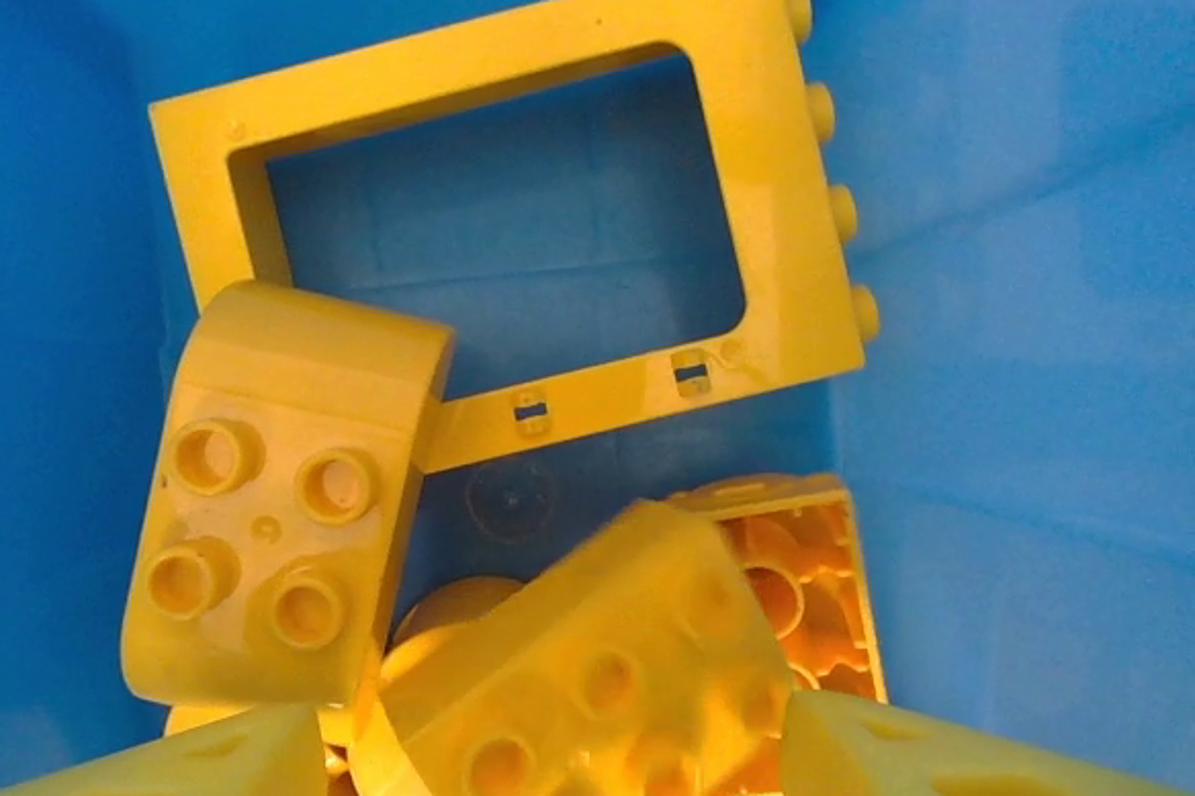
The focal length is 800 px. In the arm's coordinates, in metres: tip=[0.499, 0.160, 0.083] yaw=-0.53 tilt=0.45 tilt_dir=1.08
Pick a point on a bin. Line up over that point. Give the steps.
Bin: at (1011, 440)
Where the gripper would land: (552, 721)
Offset right in the image ≈ 0.056 m
Offset up in the image ≈ 0.033 m
Image right, in the arm's axes = (cos(yaw), sin(yaw)) = (cos(-0.53), sin(-0.53)) = (0.863, -0.506)
Image up, in the arm's axes = (-sin(yaw), cos(yaw)) = (0.506, 0.863)
Move = offset right × image right + offset up × image up = 0.056 × (0.863, -0.506) + 0.033 × (0.506, 0.863) = (0.065, 0.000) m
New position = tip + move = (0.499, 0.160) + (0.065, 0.000) = (0.564, 0.160) m
Length of the move = √(0.065² + 0.000²) = 0.065 m
Already lined up (within 0.02 m)? 0.065 ≥ 0.02, so no
